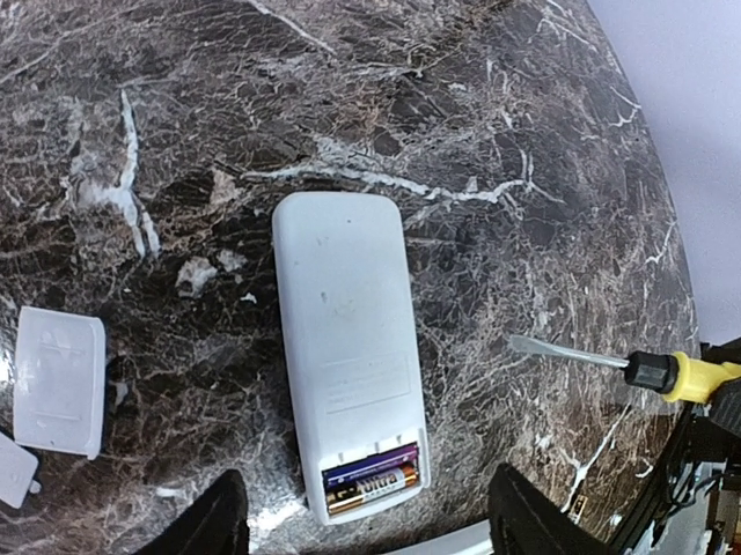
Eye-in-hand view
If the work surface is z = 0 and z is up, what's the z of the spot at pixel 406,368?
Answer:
It's 1.8 centimetres up.
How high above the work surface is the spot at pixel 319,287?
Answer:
It's 1.9 centimetres up.
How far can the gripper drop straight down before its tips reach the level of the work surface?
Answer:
The drop is 6.3 centimetres.
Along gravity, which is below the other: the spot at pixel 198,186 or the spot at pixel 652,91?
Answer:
The spot at pixel 198,186 is lower.
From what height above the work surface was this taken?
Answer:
The camera is at 14.9 centimetres.
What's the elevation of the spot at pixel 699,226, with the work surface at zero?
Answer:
Its height is 2.5 centimetres.
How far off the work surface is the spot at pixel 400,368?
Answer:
Its height is 1.8 centimetres.
